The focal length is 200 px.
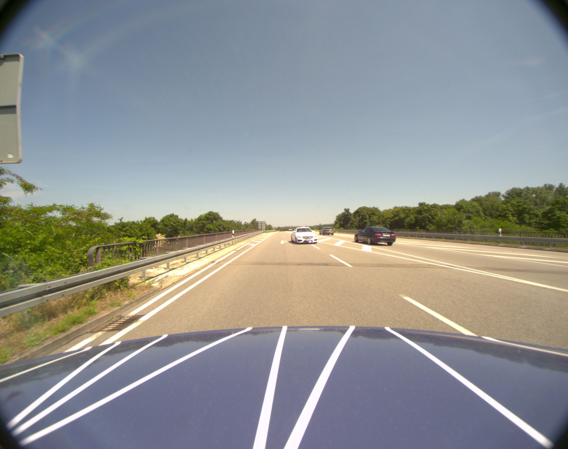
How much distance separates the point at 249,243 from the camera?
20.3m

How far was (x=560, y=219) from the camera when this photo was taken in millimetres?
48779

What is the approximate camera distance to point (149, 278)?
21.2 feet

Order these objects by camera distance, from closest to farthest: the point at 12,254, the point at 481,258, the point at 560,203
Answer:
the point at 12,254, the point at 481,258, the point at 560,203

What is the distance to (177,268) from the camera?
7928mm

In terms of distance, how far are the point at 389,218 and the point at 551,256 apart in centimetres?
6527

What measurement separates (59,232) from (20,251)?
1.76 meters

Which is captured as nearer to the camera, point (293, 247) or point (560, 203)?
point (293, 247)

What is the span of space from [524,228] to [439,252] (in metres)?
53.2

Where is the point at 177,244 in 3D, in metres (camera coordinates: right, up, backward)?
(-5.19, -0.83, -9.60)

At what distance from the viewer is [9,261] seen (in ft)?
18.0

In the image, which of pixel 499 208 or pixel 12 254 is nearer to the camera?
pixel 12 254

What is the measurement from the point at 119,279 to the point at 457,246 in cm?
2073

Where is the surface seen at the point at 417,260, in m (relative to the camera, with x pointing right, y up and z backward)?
(5.81, -1.49, -8.77)

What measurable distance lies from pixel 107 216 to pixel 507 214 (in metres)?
79.6

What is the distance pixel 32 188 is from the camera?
774 cm

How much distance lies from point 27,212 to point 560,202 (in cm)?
9256

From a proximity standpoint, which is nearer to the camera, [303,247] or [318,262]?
[318,262]

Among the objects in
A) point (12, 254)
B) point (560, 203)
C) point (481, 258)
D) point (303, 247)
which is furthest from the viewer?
point (560, 203)

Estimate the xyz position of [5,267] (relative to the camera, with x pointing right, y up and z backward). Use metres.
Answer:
(-7.57, -1.10, -5.40)

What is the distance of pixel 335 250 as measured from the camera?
13052 mm

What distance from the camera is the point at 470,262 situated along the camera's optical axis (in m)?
8.42

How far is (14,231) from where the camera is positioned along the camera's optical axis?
22.3ft
